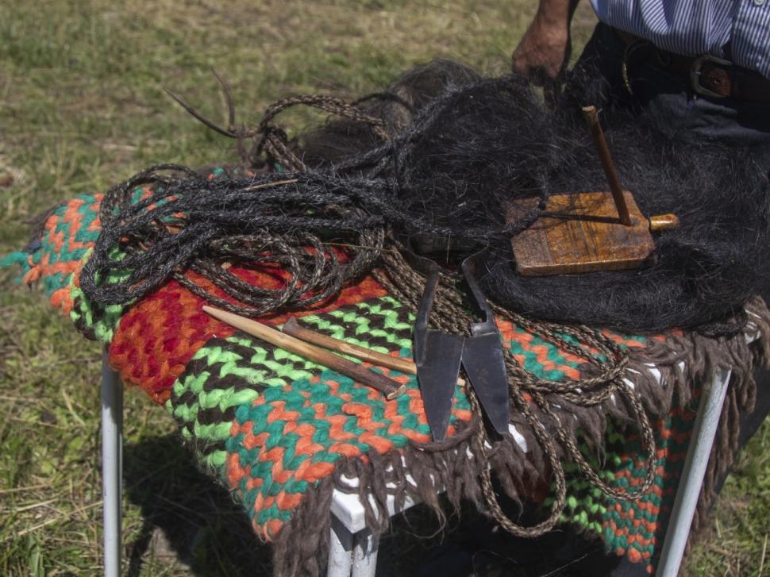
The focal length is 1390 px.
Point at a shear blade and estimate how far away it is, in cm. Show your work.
Location: (439, 378)
Edge pixels: (435, 440), (443, 332)
Size in pixels = √((443 − 435)² + (440 − 332)²) = 108 px
Real size ≈ 11.7 cm
Distance = focal length × real size ÷ size in pixels = 1390 × 11.7 ÷ 108 = 150.6 cm
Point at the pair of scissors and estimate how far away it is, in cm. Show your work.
Location: (457, 354)
Edge pixels: (435, 262), (497, 432)
Size in pixels = √((497 − 435)² + (432 − 262)²) = 181 px
Real size ≈ 19.8 cm
Distance = focal length × real size ÷ size in pixels = 1390 × 19.8 ÷ 181 = 152.1 cm
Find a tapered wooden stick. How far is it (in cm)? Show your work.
Location: (311, 352)
Edge pixels: (205, 306), (403, 392)
Size in pixels = √((403 − 205)² + (392 − 306)²) = 216 px
Real size ≈ 24.2 cm
Distance = focal length × real size ÷ size in pixels = 1390 × 24.2 ÷ 216 = 155.7 cm
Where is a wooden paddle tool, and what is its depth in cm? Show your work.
Location: (587, 225)
Edge pixels: (515, 257), (674, 214)
Size in pixels = √((674 − 515)² + (257 − 214)²) = 165 px
Real size ≈ 19.8 cm
Distance = focal length × real size ÷ size in pixels = 1390 × 19.8 ÷ 165 = 166.8 cm
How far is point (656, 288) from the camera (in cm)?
164.3
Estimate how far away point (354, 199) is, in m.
1.749
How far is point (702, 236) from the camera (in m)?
1.666
